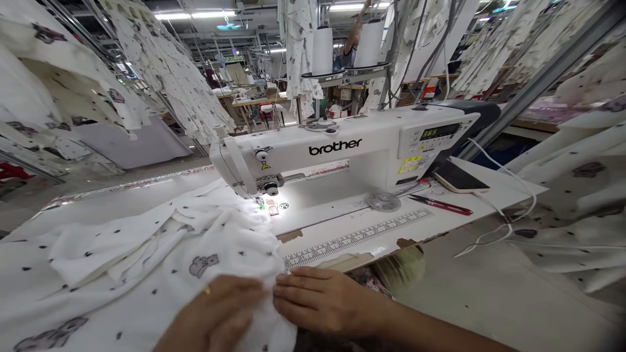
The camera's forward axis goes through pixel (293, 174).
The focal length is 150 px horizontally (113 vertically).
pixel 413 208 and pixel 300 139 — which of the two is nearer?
pixel 300 139

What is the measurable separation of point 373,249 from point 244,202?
282 millimetres

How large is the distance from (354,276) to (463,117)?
487 millimetres

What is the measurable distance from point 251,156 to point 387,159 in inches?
10.30

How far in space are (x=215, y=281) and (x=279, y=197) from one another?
0.234 metres

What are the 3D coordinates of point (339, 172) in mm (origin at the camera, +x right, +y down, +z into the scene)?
(137, -9, 457)

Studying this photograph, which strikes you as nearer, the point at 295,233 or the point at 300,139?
the point at 300,139

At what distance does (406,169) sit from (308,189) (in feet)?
0.768

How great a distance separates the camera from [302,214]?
337 mm

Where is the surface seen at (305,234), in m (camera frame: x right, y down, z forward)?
(0.022, 0.154, 0.298)

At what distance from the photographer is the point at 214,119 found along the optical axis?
1628mm

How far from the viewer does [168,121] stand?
2.231m

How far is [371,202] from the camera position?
343 millimetres

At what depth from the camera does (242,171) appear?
0.597 feet

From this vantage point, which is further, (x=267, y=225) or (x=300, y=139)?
(x=267, y=225)

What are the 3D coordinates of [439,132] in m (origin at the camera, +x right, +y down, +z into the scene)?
(0.263, -0.102, 0.275)

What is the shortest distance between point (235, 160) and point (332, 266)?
263 mm

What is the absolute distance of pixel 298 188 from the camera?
1.368ft

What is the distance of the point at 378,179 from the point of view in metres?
0.363

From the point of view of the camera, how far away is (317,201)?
37.0 centimetres

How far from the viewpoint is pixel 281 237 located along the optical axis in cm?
29.8
